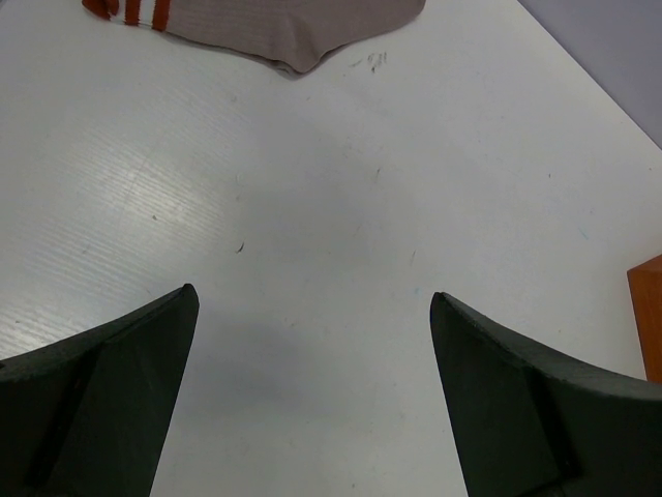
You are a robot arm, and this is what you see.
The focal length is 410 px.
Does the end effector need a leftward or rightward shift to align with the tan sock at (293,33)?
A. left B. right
A

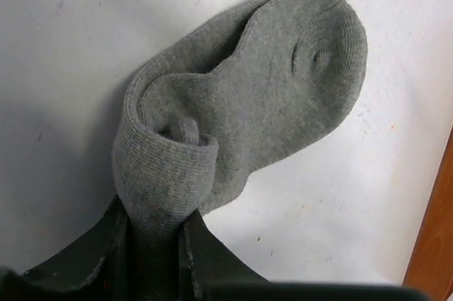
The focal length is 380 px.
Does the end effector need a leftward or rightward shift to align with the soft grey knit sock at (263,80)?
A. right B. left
A

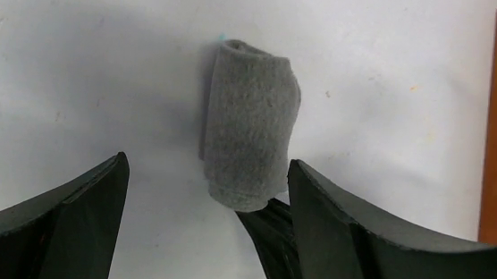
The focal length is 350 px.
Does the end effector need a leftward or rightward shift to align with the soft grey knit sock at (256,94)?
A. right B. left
A

